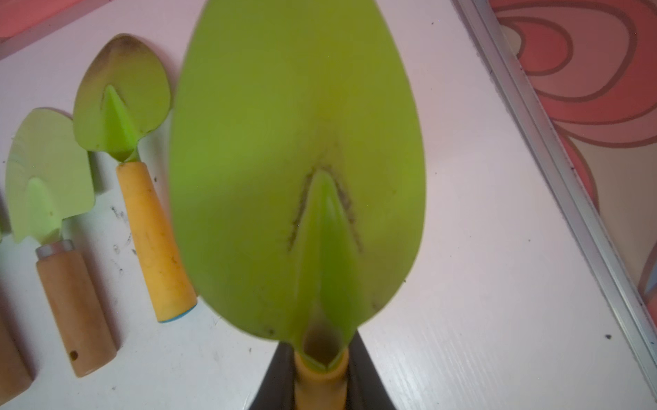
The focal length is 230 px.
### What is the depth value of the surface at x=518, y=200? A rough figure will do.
~0.19 m

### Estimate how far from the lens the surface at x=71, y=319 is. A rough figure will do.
~0.15 m

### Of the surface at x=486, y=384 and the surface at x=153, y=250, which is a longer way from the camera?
the surface at x=486, y=384

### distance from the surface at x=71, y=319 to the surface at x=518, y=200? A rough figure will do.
~0.33 m

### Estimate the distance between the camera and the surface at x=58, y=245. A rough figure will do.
~0.15 m

